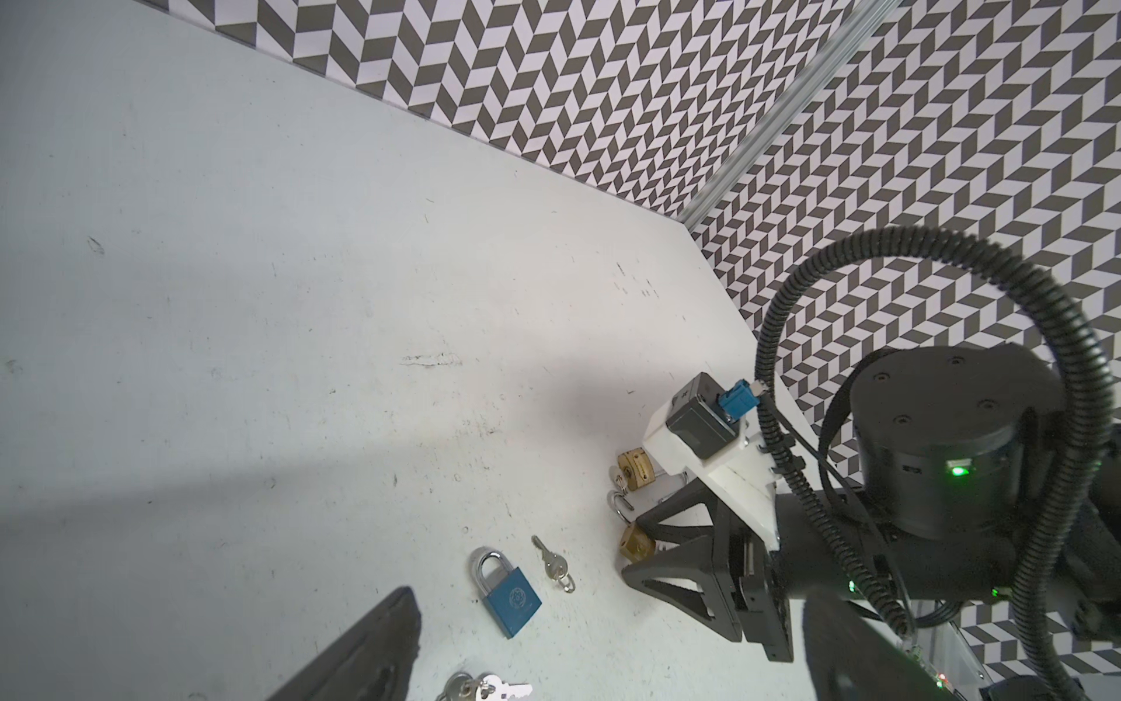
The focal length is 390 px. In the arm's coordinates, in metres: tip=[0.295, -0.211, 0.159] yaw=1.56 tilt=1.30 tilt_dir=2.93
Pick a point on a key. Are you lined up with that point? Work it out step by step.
Key: at (554, 563)
Going straight down, the gripper lands at: (417, 698)
Error right in the image ≈ 0.063 m
Error up in the image ≈ 0.070 m
Image right, in the arm's axes = (cos(yaw), sin(yaw)) = (cos(1.56), sin(1.56)) = (0.011, 1.000)
Image up, in the arm's axes = (-sin(yaw), cos(yaw)) = (-1.000, 0.011)
Move = error right × image right + error up × image up = 0.063 × (0.011, 1.000) + 0.070 × (-1.000, 0.011) = (-0.069, 0.064) m
New position = tip + move = (0.295, -0.211) + (-0.069, 0.064) = (0.226, -0.147) m
Distance to move = √((-0.069)² + 0.064²) = 0.094 m
Lined up (within 0.02 m)? 0.094 ≥ 0.02, so no
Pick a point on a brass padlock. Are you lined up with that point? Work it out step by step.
Brass padlock: at (636, 465)
Going straight down, the gripper lands at: (417, 698)
Error right in the image ≈ 0.128 m
Error up in the image ≈ 0.155 m
Image right, in the arm's axes = (cos(yaw), sin(yaw)) = (cos(1.56), sin(1.56)) = (0.011, 1.000)
Image up, in the arm's axes = (-sin(yaw), cos(yaw)) = (-1.000, 0.011)
Move = error right × image right + error up × image up = 0.128 × (0.011, 1.000) + 0.155 × (-1.000, 0.011) = (-0.154, 0.130) m
New position = tip + move = (0.295, -0.211) + (-0.154, 0.130) = (0.141, -0.081) m
Distance to move = √((-0.154)² + 0.130²) = 0.202 m
Lined up (within 0.02 m)? 0.202 ≥ 0.02, so no
